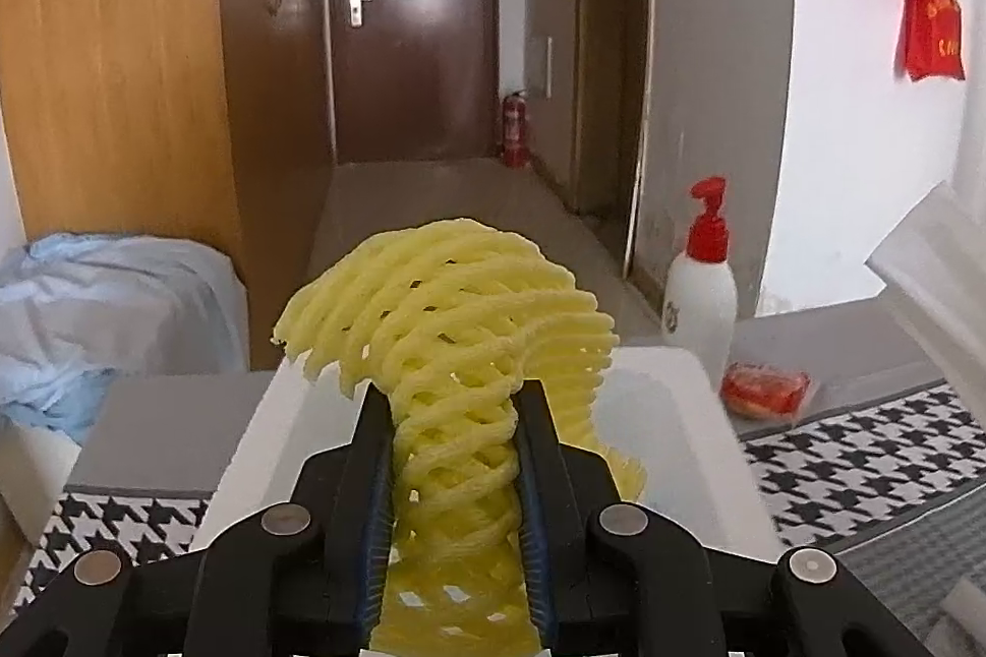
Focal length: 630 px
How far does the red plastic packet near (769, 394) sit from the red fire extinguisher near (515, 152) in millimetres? Approximately 3352 mm.
